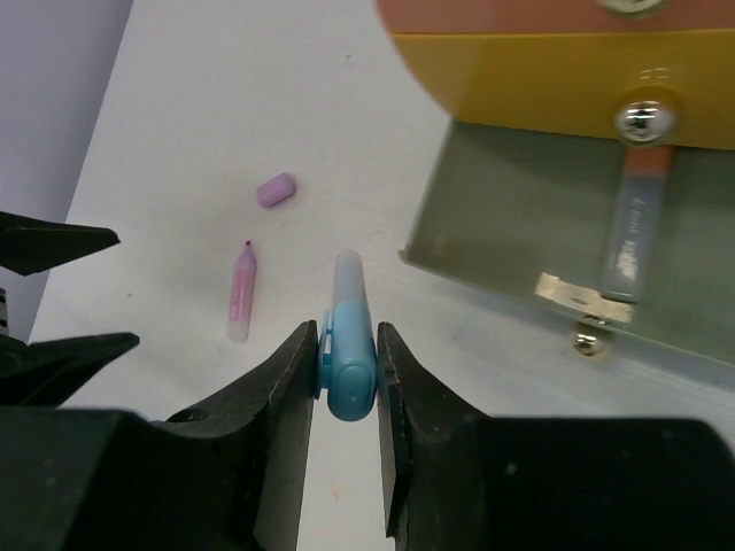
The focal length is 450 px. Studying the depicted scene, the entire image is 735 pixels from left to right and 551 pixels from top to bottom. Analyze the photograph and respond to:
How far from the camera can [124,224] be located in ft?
2.06

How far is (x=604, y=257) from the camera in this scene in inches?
10.66

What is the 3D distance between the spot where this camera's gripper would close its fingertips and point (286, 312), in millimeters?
299

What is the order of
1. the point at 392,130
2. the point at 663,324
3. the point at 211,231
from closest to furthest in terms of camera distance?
the point at 663,324 < the point at 392,130 < the point at 211,231

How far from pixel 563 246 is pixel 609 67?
0.14 meters

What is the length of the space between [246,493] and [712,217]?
286 mm

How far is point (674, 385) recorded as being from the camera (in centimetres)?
26.5

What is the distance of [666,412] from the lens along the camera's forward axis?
264 millimetres

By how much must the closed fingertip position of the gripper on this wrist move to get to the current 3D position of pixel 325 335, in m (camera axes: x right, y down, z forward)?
(-0.007, 0.001, -0.004)

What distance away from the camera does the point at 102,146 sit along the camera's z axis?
2.311 feet

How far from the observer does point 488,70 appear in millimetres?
197

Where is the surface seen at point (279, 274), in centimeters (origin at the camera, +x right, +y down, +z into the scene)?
(-8.8, -0.7, 45.2)

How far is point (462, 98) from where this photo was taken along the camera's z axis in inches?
9.08

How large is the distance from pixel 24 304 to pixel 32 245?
58.0cm

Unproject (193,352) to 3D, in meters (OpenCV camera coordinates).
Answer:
(-0.196, 0.079, 0.503)

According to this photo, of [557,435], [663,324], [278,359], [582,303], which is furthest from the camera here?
[582,303]

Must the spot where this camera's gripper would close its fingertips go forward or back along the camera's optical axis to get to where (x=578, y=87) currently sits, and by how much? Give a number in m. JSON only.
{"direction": "forward", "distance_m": 0.034}

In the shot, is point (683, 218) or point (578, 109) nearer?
point (578, 109)

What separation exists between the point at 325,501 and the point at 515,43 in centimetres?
36.0

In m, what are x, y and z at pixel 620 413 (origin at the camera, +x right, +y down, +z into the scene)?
(0.157, 0.082, 0.277)

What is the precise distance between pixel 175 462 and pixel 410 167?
1.206ft

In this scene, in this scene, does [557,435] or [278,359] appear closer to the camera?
[557,435]

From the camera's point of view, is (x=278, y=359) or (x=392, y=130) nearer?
(x=278, y=359)

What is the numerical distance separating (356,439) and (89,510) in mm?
360

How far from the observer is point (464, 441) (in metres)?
0.04

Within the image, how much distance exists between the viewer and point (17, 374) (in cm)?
25.5

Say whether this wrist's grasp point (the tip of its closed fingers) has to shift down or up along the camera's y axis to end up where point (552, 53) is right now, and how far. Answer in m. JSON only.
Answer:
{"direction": "up", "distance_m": 0.103}
